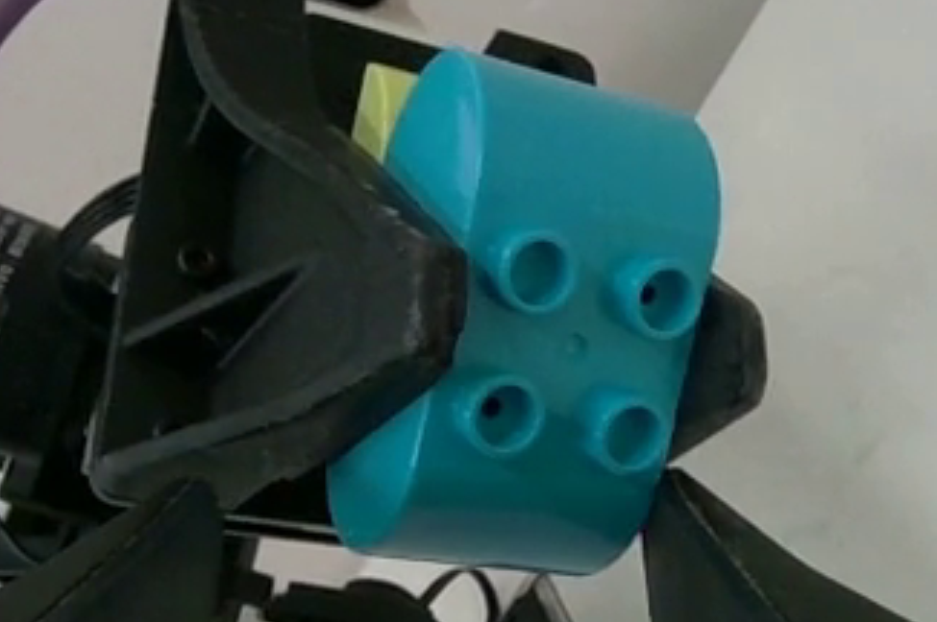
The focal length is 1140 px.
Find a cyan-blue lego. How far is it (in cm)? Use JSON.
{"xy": [537, 355], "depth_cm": 12.8}
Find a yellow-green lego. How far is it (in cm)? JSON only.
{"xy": [382, 110], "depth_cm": 15.8}
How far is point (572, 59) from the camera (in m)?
0.237
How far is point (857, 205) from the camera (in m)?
0.498
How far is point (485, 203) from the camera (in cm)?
12.3
